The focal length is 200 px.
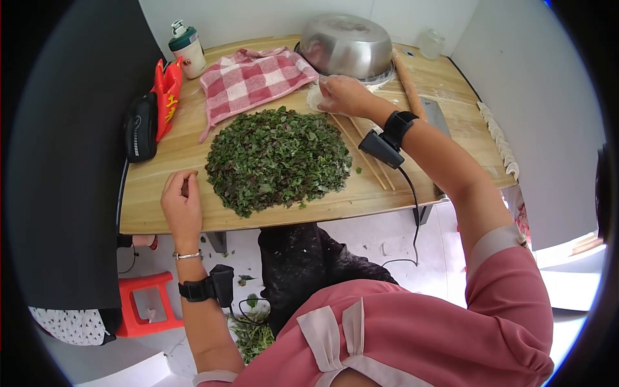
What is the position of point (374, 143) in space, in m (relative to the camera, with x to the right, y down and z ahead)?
(0.106, -0.080, 0.300)

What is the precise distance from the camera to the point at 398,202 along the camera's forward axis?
1.115ft

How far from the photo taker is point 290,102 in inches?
15.69

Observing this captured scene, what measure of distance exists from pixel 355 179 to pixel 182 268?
0.334 m

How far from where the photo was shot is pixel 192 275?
0.844ft

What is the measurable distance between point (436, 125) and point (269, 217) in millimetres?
434

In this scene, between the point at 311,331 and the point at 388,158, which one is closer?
the point at 311,331

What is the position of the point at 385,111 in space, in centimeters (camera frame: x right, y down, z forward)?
(12.5, -13.3, 28.5)

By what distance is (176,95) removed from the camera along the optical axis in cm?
31.4

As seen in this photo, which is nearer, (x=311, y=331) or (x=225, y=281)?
(x=311, y=331)

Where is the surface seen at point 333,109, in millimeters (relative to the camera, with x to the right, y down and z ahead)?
(47, -157, 349)

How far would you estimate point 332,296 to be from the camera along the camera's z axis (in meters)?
0.359

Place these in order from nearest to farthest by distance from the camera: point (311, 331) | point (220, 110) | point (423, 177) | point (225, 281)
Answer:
point (311, 331)
point (225, 281)
point (423, 177)
point (220, 110)

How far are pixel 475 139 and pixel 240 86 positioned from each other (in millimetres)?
634

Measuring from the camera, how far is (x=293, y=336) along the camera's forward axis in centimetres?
23.1

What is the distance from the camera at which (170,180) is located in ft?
0.887

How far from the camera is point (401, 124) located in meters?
0.269

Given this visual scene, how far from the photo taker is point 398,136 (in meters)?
0.280

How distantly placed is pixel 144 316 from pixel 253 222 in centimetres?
127.9

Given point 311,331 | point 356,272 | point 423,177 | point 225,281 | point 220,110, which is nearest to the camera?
point 311,331

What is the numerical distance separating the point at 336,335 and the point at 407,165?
0.320 meters

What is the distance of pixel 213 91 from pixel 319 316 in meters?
0.514

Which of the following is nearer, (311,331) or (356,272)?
(311,331)
